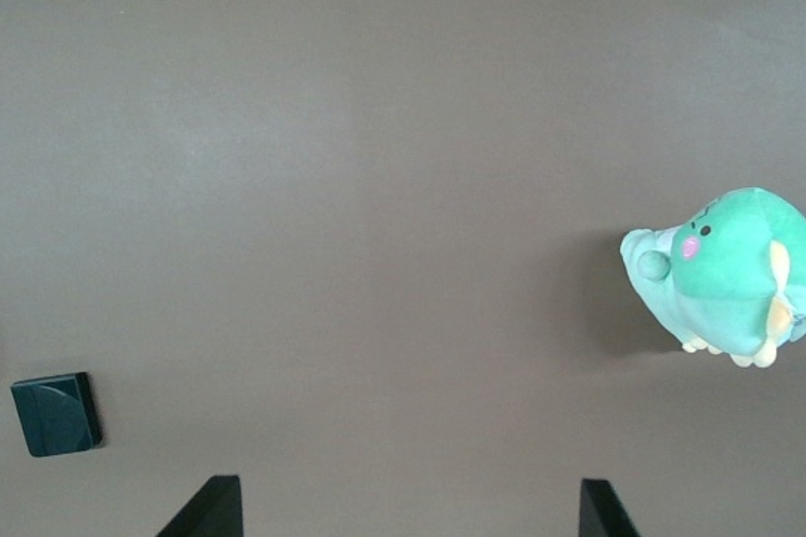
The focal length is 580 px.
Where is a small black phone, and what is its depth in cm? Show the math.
Location: (57, 412)
Endpoints: (48, 377), (66, 452)
Apparent size = √((66 − 48)² + (452 − 377)²) = 77 px
Actual size ≈ 8.4 cm
Depth = focal length × actual size ÷ apparent size = 580 × 8.4 ÷ 77 = 63.3 cm
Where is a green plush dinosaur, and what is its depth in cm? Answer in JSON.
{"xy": [726, 274], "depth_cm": 40.7}
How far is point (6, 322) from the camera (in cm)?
60.7
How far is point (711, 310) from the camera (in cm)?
42.3
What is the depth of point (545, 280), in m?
0.585
